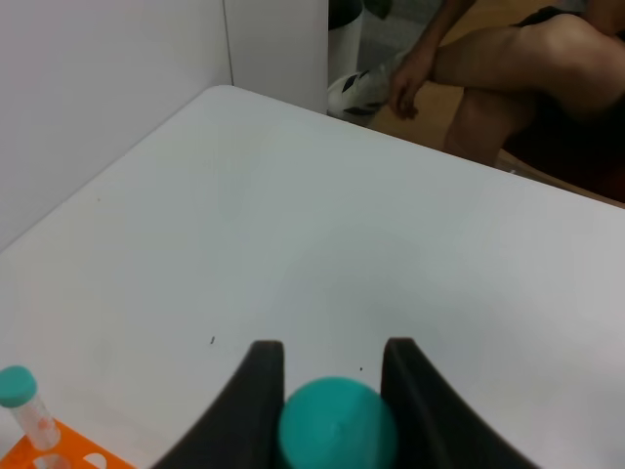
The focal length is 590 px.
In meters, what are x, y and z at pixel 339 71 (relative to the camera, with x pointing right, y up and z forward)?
(0.051, 0.397, 1.411)

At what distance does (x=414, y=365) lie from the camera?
0.350ft

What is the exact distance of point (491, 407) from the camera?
43.4cm

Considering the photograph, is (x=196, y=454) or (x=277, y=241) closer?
(x=196, y=454)

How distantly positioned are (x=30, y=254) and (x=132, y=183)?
0.119 meters

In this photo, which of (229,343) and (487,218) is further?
(487,218)

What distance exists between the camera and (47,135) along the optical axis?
1.660 ft

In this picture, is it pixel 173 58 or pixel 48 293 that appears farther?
pixel 173 58

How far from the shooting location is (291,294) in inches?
19.51

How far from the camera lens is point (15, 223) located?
0.509m

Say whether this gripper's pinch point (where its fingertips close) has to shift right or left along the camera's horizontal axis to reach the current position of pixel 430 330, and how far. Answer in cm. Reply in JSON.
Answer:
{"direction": "right", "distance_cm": 8.8}

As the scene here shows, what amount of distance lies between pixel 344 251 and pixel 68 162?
0.263m

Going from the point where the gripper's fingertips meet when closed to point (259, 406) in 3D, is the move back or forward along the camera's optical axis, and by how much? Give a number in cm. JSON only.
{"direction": "back", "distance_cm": 3.0}

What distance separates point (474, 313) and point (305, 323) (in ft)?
0.470

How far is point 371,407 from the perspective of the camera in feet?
0.337

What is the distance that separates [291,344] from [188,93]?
0.354 m

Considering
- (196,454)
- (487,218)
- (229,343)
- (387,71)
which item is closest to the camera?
(196,454)

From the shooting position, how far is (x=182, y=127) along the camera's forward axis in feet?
2.147

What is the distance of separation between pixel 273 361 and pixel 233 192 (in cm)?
48.6

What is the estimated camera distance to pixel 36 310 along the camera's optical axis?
1.519 ft

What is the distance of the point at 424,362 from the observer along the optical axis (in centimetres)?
10.8

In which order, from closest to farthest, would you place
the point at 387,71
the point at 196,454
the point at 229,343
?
the point at 196,454 < the point at 229,343 < the point at 387,71

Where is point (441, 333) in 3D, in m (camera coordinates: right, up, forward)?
(0.100, -0.076, 0.479)

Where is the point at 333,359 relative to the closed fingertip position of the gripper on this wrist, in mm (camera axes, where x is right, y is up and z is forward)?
(9, -62, 329)

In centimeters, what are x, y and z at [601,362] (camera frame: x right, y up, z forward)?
(22.4, -9.7, 47.2)

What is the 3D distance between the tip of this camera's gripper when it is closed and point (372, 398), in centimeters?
2.0

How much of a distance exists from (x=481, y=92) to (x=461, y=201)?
521mm
